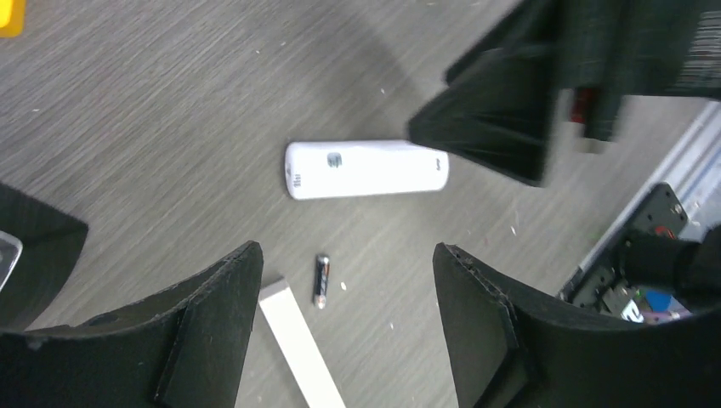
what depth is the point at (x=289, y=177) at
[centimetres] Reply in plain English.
28.8 centimetres or so.

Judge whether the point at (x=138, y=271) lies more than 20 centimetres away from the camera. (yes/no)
Yes.

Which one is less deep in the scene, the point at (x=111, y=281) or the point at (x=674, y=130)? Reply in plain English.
The point at (x=111, y=281) is nearer.

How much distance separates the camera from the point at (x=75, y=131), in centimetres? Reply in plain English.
Estimated at 25.1 centimetres.

